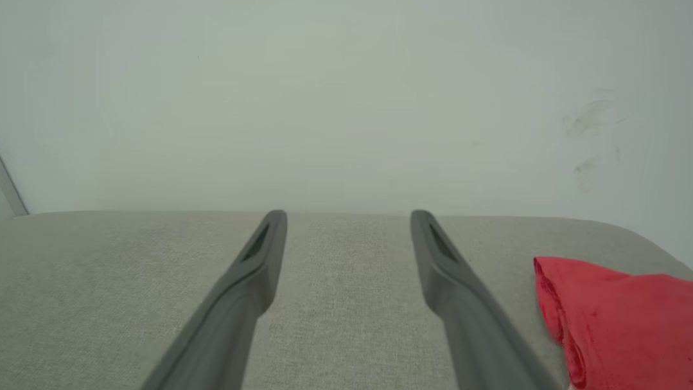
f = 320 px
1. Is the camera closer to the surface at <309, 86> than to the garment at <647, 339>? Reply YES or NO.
NO.
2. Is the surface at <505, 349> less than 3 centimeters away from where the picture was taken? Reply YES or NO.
NO.
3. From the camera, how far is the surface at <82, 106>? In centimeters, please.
70.8 centimeters.
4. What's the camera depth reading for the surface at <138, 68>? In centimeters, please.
65.2 centimeters.
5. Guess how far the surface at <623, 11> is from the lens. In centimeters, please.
49.8 centimeters.
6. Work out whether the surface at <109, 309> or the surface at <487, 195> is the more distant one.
The surface at <487, 195>.
